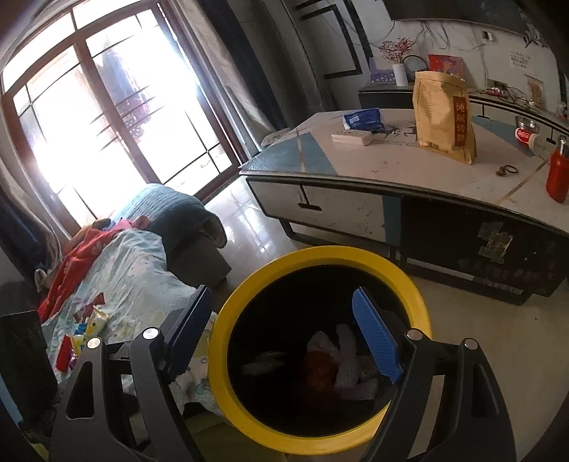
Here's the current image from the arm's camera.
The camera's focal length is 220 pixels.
[request] How far is the spot at pixel (334, 231) beyond the coffee table at (356, 167) as seen from the camera? Answer in a sentence.
[reply] The spot at pixel (334, 231) sits 22.6 cm further back.
[request] Which one is more in the foreground, the yellow-rimmed bin at (401, 274) or the power strip at (352, 137)? Answer in a sentence.
[reply] The yellow-rimmed bin is in front.
[request] Quick one: depth of the trash bin at (420, 301)? Tell me briefly.
[reply] 19.5 cm from the camera.
